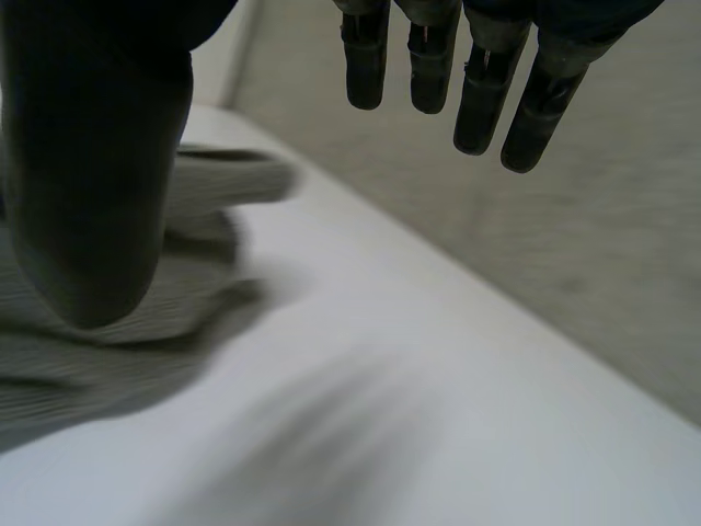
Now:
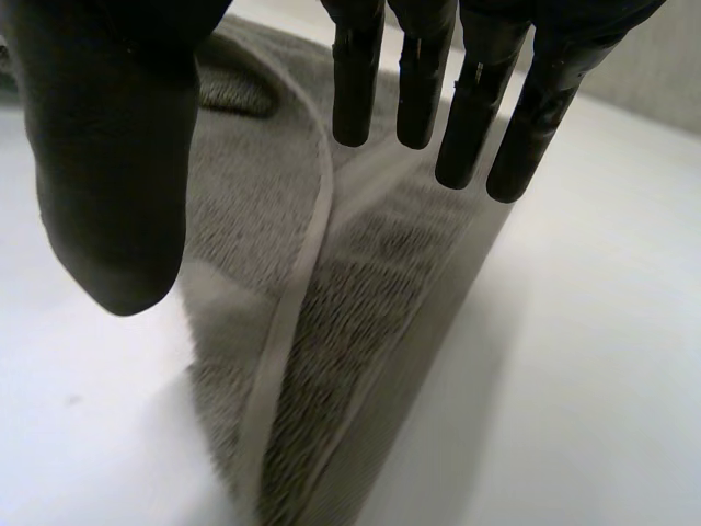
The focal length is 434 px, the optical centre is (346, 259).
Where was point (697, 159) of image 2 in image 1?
[659, 445]
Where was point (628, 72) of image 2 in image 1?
[601, 333]
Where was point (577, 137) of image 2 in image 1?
[554, 407]
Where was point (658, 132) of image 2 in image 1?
[625, 400]
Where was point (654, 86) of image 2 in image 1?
[622, 351]
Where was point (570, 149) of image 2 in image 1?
[547, 427]
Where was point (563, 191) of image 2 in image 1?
[540, 496]
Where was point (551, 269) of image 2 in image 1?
out of view
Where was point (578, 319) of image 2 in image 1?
out of view
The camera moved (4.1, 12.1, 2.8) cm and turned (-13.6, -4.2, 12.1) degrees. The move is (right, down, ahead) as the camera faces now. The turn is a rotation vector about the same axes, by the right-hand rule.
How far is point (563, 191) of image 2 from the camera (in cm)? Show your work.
Match in image 1: (540, 496)
Lens distortion: small
Corrected for the turn = (540, 496) rotated by (13.6, 4.2, -12.1) degrees = (595, 337)
Shift in y = 337 - 191 = 146 px
Pixels from centre = 337 - 259 = 78 px
Depth = (focal length · move down - pixels from centre · move ahead) / shift = (434 · 12.1 - 78 · 2.8) / 146 = (5251.4 - 218.4) / 146 = 5033 / 146 = 34.5 cm
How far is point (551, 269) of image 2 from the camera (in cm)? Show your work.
Match in image 1: out of view, so can't triangulate
Depth ≈ 26.1 cm
